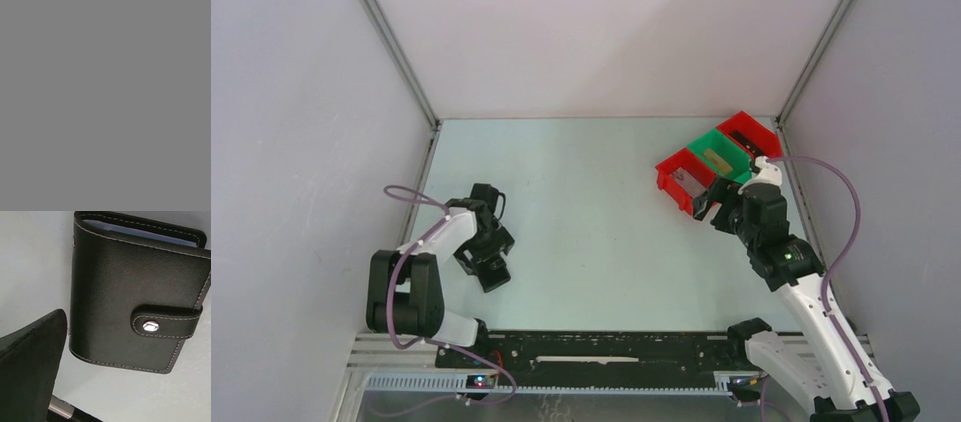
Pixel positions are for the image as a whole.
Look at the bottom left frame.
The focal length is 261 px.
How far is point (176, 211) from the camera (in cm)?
13.9
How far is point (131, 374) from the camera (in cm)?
22.1
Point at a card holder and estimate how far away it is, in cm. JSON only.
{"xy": [141, 296], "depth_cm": 14.6}
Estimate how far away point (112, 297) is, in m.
0.148
